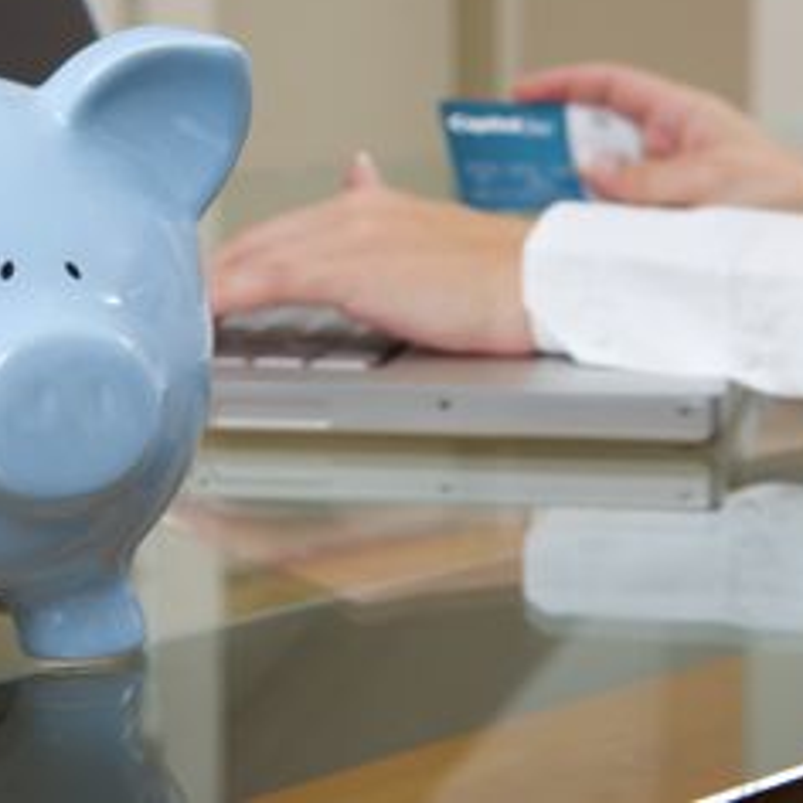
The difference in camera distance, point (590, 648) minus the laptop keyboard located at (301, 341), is -31.9 cm.
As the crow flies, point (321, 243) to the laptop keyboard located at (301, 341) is 3.9 cm.
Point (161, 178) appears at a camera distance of 82.1 cm.
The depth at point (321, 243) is 118.8 cm.
